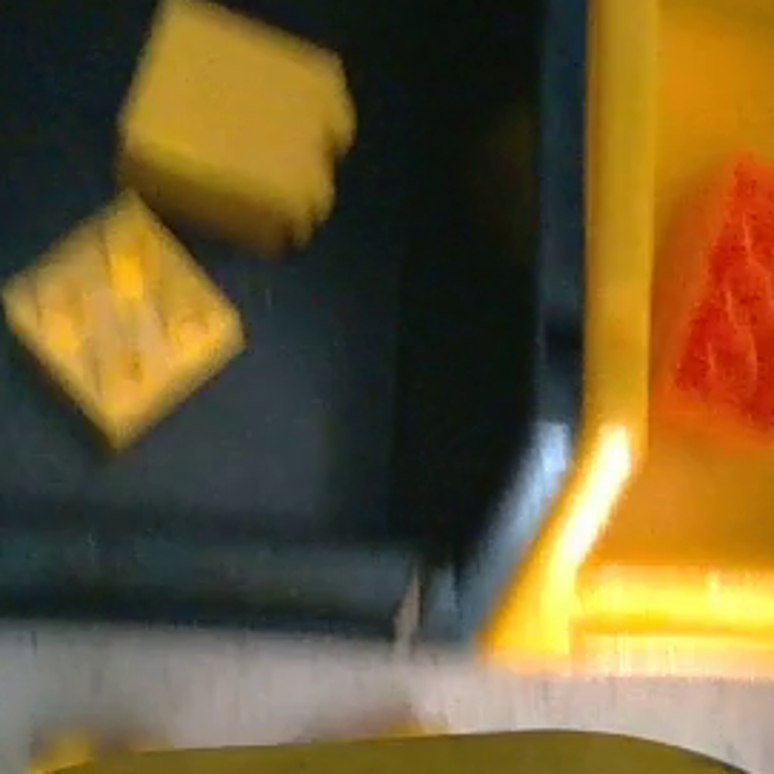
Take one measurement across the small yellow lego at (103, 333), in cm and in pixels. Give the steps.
Real span: about 3.3 cm
Opposite edges: (54, 376), (189, 261)
Span in the image = sqrt((189 - 54)^2 + (376 - 261)^2) = 177 px
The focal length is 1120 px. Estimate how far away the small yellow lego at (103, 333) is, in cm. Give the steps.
Depth = focal length * real span / span in the image = 1120 * 3.3 / 177 = 20.9 cm
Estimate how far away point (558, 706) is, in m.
0.262
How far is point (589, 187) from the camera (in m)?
0.192
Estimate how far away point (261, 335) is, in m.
0.250
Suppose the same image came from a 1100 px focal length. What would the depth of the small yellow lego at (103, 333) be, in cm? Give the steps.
Depth = focal length * real span / span in the image = 1100 * 3.3 / 177 = 20.5 cm
